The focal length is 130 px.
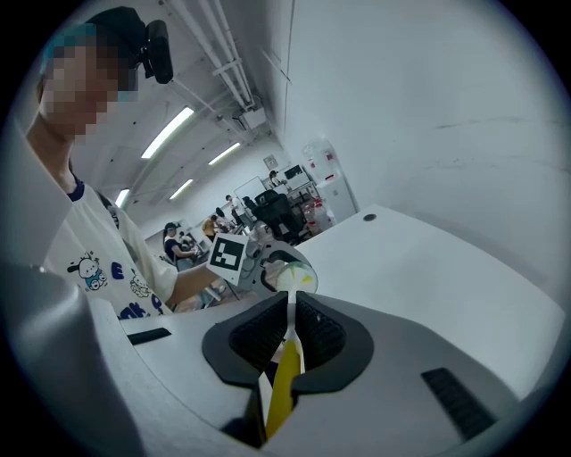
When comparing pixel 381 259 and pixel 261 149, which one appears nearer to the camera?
pixel 381 259

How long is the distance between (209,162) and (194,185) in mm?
1569

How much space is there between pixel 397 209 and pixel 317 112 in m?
1.144

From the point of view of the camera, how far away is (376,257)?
410mm

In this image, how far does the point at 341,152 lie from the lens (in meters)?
1.151

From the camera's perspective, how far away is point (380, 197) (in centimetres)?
94.6

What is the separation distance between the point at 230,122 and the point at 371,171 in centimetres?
338.9

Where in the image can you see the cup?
(291,279)

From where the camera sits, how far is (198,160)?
3.802 metres

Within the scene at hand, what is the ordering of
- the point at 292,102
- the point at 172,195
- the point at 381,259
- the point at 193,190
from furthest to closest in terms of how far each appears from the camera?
the point at 193,190
the point at 172,195
the point at 292,102
the point at 381,259

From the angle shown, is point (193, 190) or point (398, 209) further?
point (193, 190)

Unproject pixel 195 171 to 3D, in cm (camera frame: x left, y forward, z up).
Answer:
(357.2, 426.3, 202.3)

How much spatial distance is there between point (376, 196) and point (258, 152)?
188.82 inches

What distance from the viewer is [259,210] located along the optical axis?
1.681 metres

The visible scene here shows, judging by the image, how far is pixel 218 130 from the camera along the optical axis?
308.0 cm

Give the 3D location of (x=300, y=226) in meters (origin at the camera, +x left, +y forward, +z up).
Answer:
(-0.126, 1.836, -0.008)

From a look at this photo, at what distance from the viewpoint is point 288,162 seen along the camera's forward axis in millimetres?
4818

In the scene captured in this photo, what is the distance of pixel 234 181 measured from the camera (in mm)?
4829
